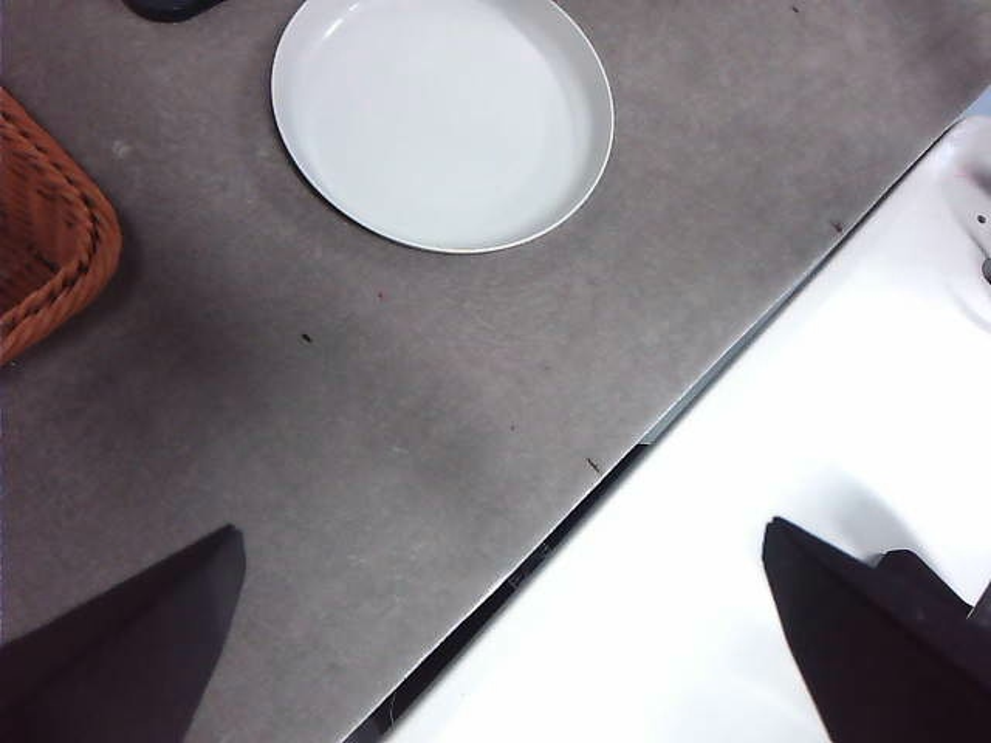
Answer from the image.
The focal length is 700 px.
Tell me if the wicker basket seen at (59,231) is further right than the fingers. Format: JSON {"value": false}
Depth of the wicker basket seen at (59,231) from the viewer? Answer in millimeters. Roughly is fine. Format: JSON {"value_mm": 302}
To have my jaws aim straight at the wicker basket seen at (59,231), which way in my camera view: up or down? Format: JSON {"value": "up"}
